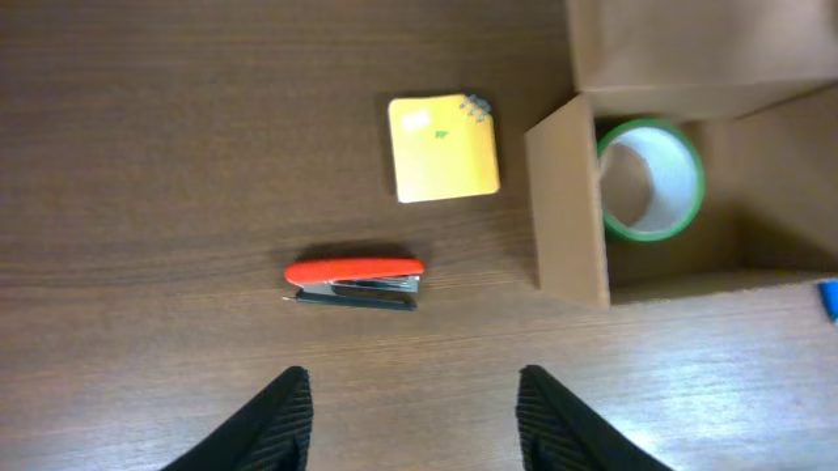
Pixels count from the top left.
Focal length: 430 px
To move the tape roll toward the middle of the image, do I slide it right or left? Answer: left
If this photo were flipped horizontally, would the tape roll appear on the left or right side of the gripper? Answer: left
